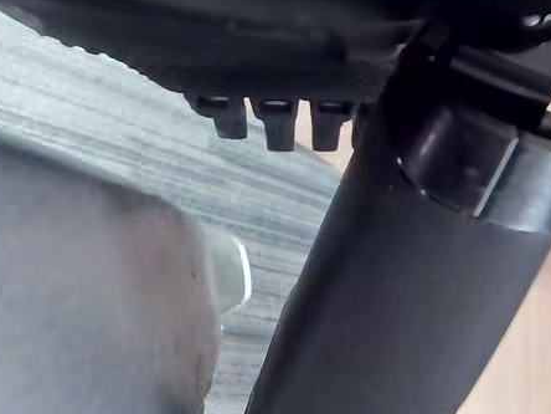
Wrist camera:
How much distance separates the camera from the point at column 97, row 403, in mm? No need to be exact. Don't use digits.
Eighty-one millimetres.
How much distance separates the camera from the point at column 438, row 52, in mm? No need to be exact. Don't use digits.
Forty-four millimetres.
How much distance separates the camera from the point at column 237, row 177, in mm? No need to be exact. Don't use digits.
Five hundred twenty-four millimetres.
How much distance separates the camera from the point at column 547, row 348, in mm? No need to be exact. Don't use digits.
Six hundred thirteen millimetres.
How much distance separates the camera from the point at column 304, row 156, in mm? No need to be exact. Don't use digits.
Five hundred sixty-nine millimetres.
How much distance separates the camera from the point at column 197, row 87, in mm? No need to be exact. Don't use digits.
Eighty-two millimetres.
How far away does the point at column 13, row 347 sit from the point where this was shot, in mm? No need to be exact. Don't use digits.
Seventy millimetres.
